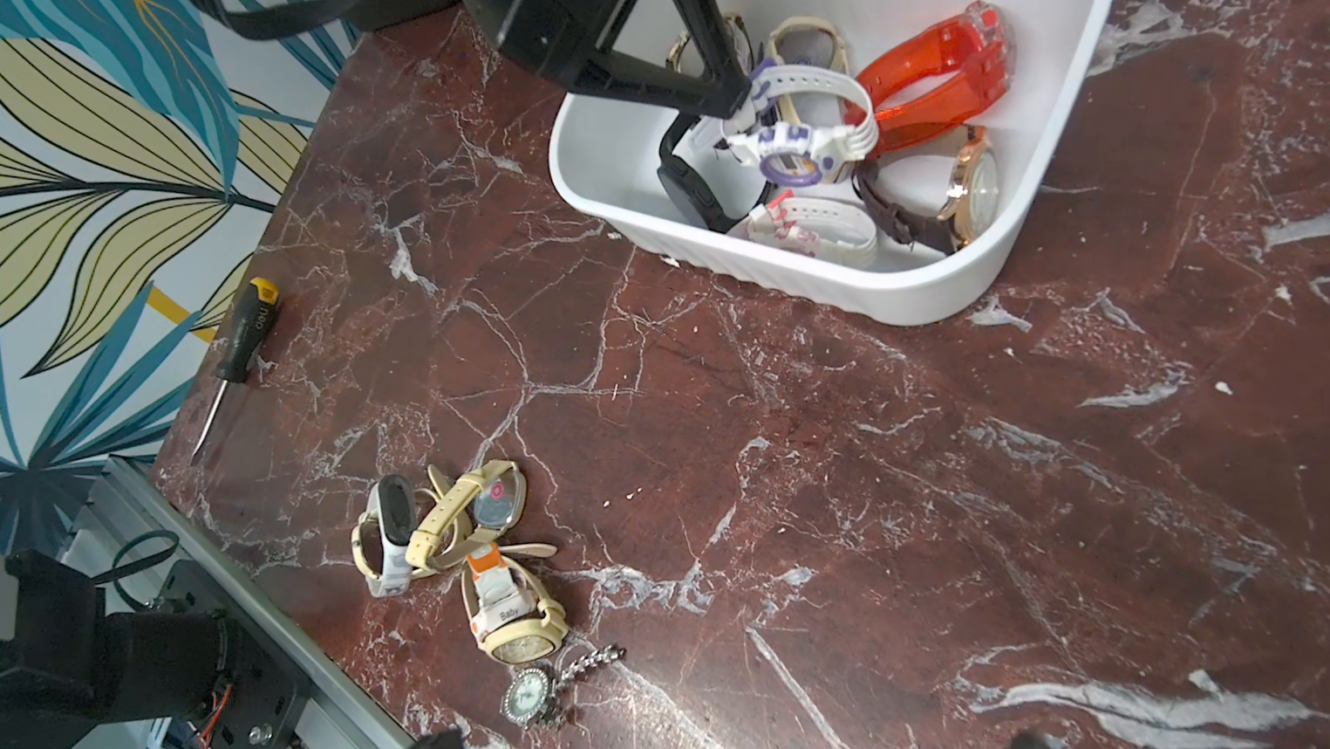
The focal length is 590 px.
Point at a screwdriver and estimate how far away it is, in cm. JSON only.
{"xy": [257, 299], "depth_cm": 50.0}
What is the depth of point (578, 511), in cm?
33.3
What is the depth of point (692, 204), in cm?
30.2
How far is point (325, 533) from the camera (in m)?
0.418
